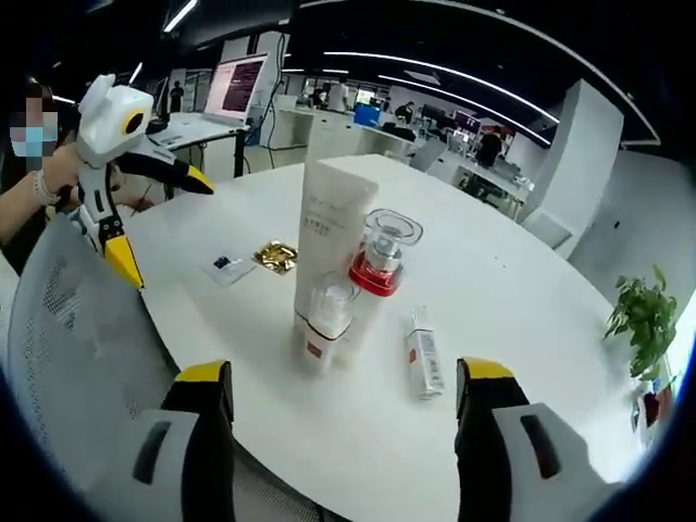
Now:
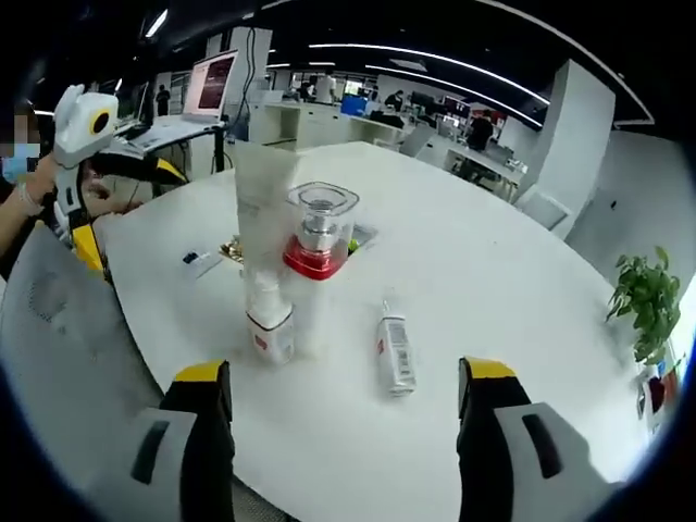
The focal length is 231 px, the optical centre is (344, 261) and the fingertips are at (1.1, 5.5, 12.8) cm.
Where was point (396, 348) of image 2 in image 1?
[427, 357]
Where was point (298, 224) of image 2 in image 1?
[369, 246]
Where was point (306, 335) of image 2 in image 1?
[355, 344]
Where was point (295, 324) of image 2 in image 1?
[350, 334]
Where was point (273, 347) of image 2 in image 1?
[327, 355]
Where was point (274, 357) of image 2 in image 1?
[324, 363]
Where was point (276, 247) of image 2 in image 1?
[342, 263]
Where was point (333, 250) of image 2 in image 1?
[395, 272]
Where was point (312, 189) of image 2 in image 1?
[383, 216]
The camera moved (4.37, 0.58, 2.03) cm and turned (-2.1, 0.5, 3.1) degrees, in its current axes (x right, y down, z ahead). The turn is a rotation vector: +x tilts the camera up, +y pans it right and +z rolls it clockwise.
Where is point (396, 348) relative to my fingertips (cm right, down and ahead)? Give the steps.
Same point in image 1: (427, 357)
Lens distortion: too large to triangulate
Depth by eye ≈ 21.3 cm
Right of the camera ≈ 5.1 cm
Down from the camera ≈ 8.7 cm
From the fingertips = (right, down, depth) − fingertips = (5.1, 8.7, 21.3) − (1.1, 5.5, 12.8) = (4.0, 3.2, 8.5) cm
Between the fingers? no
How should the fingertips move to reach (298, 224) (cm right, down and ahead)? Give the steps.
Same point in image 1: (369, 246)
Lens distortion: small
With the camera's turn undone = (369, 246) rotated by (2.1, -0.5, -3.1) degrees = (366, 236)
Disparity in x = 366 − 298 = 68 px
Pixels from centre = 366 − 344 = 22 px
Depth = (focal length × move right − pixels from centre × move ahead) ÷ disparity = (231 × 4.37 − 22 × 2.03) ÷ 68 = (1009.47 − 44.66) ÷ 68 = 964.81 ÷ 68 = 14.2 cm
Right of the camera = (x − centre x) × depth ÷ focal length = (298 − 344) × 14.2 ÷ 231 = -2.8 cm
Down from the camera = (y − centre y) × depth ÷ focal length = (224 − 261) × 14.2 ÷ 231 = -2.3 cm
From the fingertips = (right, down, depth) − fingertips = (-2.8, -2.3, 14.2) − (1.1, 5.5, 12.8) = (-3.9, -7.8, 1.4) cm
Between the fingers? no
